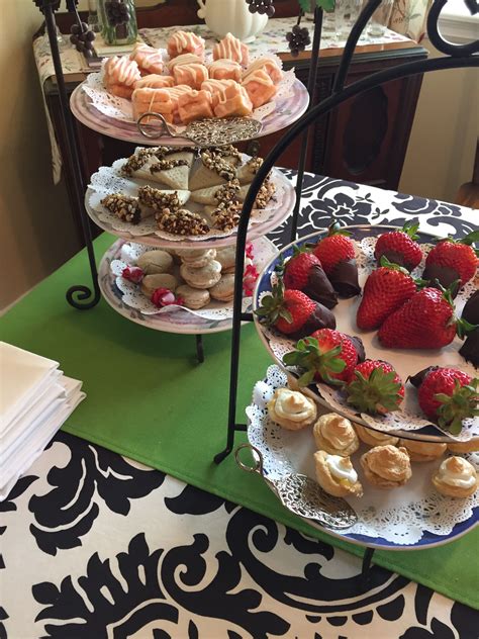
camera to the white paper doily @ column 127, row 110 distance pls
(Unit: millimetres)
907 mm
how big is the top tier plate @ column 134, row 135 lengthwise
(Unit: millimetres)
236 mm
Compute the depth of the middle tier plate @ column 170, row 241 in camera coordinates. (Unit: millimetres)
906 mm
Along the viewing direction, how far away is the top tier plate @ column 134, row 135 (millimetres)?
861 mm
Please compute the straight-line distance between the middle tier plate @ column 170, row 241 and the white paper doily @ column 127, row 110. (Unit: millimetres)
146 mm
